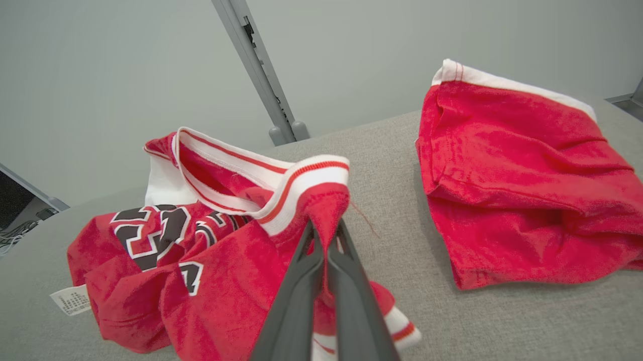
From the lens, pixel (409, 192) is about 23.3 cm away.
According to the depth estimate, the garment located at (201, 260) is 14.9 cm from the camera.
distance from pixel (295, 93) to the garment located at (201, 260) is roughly 56.2 cm
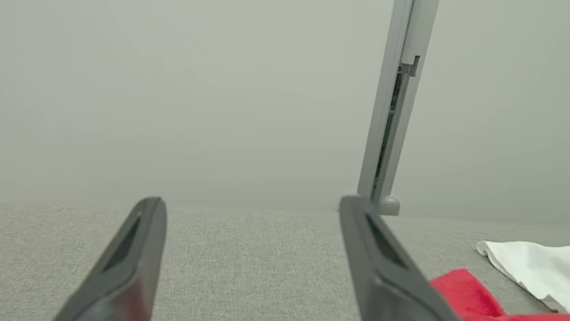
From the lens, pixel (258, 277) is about 35.0 cm away.
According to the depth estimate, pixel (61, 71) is 67.7 cm from the camera.
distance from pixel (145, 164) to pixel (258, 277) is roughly 47.2 cm
